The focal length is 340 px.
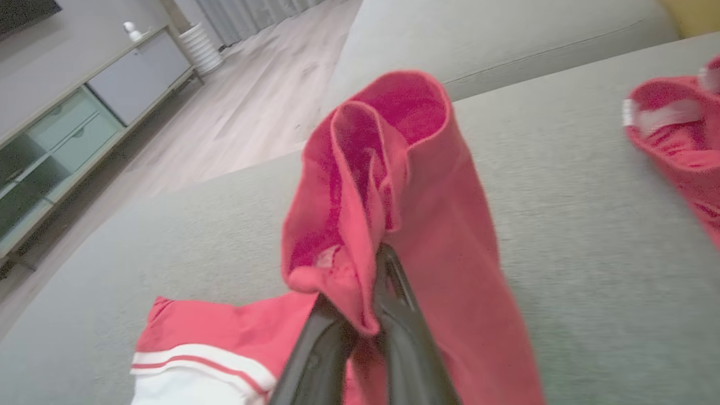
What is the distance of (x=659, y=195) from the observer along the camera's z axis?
0.673ft

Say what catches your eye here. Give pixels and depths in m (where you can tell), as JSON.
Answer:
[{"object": "red garment", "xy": [431, 194]}, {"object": "grey cushion", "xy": [578, 241], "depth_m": 0.204}]

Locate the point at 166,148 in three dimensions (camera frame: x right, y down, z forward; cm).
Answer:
(-117.2, -32.7, 209.7)

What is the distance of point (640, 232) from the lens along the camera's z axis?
0.193 meters

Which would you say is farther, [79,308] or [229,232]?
[79,308]

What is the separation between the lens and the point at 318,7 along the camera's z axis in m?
3.352

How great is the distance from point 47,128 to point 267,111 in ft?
3.831

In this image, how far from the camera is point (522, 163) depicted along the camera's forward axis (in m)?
0.269

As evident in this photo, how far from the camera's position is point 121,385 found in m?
0.277

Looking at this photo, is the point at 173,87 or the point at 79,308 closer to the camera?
the point at 79,308

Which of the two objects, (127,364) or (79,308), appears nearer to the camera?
(127,364)

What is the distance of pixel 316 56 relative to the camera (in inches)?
86.73

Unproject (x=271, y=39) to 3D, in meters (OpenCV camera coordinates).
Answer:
(-0.805, -1.475, 3.208)

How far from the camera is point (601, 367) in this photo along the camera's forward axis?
15.6 cm

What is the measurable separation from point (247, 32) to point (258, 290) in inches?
163.57

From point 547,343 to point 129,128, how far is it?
2.653m

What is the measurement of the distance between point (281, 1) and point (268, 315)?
399.5cm

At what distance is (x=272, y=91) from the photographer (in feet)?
6.682
